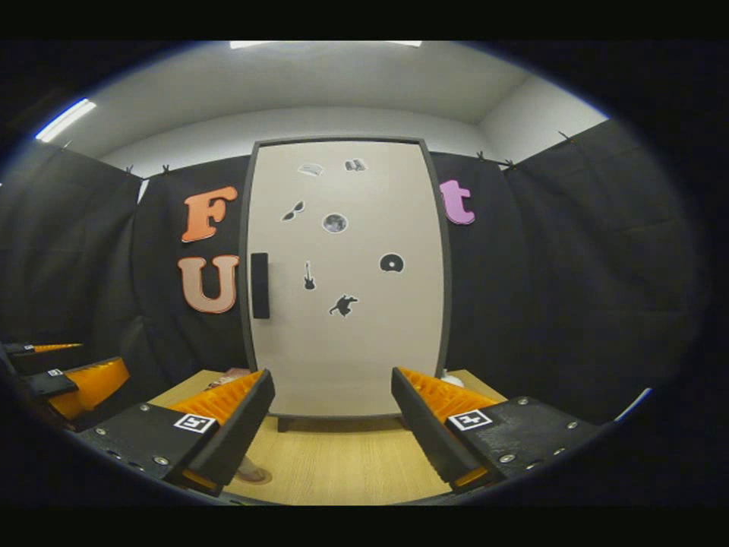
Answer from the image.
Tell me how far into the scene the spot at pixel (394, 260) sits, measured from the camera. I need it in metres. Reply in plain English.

It's about 0.382 m away.

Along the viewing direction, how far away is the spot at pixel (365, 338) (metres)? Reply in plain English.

Estimated at 0.373 m.

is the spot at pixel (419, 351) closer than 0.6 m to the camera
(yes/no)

yes

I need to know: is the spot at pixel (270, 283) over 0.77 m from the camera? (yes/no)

no

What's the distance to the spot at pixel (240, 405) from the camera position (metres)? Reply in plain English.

It's roughly 0.081 m from the lens.

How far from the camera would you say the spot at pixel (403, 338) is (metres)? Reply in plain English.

Approximately 0.379 m.

